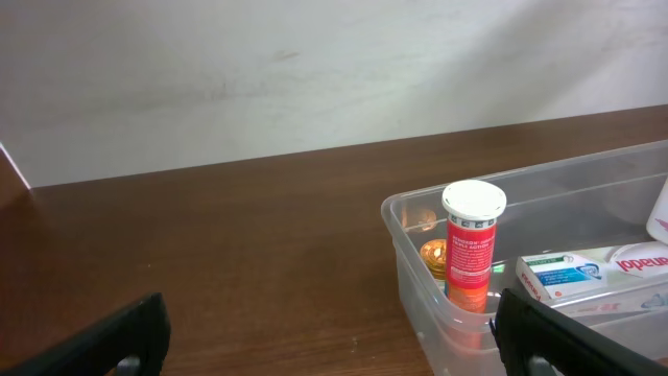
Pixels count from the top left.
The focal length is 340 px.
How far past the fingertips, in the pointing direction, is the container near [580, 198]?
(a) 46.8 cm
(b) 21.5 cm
b
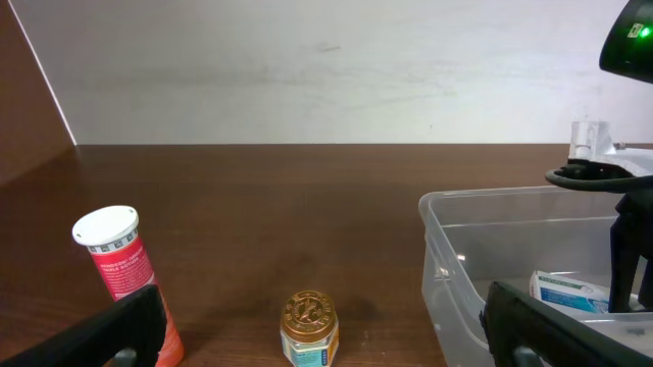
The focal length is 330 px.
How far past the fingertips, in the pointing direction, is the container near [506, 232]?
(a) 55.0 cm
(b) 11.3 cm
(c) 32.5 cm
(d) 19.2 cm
d
